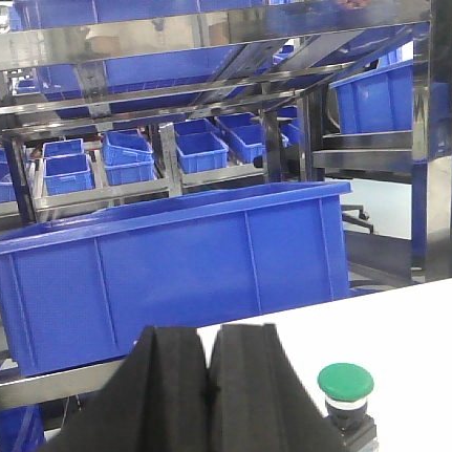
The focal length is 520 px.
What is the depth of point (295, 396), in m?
0.086
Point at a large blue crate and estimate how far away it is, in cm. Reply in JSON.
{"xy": [169, 267], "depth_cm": 64.9}
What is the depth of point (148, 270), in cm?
64.4
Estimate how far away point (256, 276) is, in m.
0.671
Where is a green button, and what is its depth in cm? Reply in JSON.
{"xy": [346, 403], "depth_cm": 33.4}
